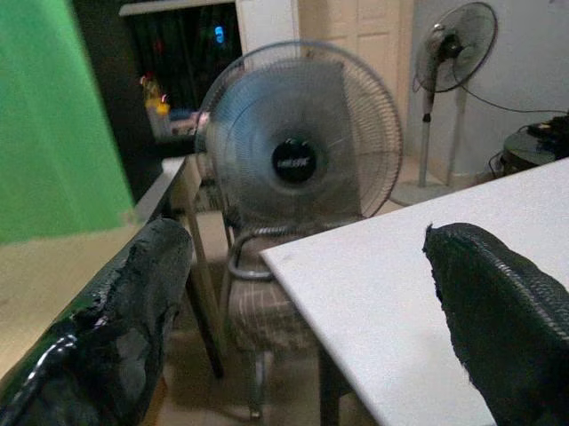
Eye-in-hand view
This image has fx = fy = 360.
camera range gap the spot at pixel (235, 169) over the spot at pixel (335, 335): 18.4 inches
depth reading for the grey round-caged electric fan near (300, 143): 28.1 inches
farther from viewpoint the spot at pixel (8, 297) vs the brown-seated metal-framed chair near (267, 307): the brown-seated metal-framed chair near (267, 307)
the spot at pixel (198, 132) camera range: 29.8 inches
